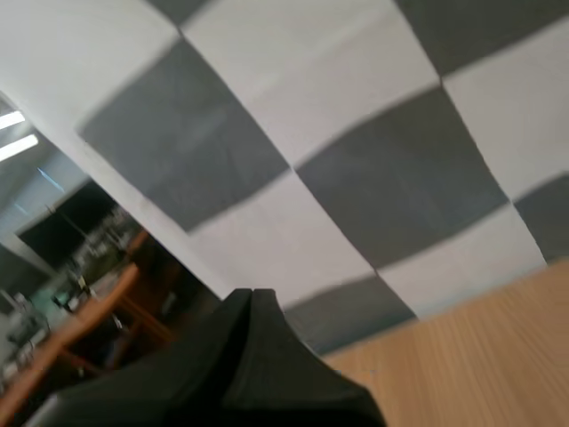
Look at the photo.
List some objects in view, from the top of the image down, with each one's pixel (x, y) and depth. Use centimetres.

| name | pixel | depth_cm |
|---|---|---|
| fluorescent ceiling light | [7, 151] | 260.2 |
| checkered calibration board | [375, 165] | 33.5 |
| black monitor | [18, 275] | 210.7 |
| wooden desk | [94, 311] | 179.3 |
| wooden desk | [500, 358] | 33.0 |

